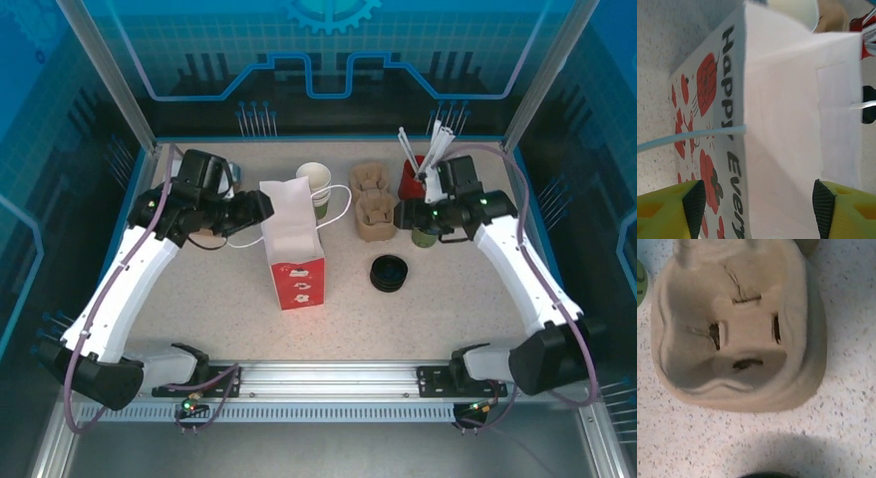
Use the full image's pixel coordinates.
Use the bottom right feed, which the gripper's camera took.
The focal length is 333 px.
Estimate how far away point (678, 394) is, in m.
0.214
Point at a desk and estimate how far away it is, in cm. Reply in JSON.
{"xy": [850, 447], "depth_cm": 27.3}
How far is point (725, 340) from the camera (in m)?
0.243
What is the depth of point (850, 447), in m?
0.274
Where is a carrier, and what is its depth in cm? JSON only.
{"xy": [739, 329], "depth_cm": 24.0}
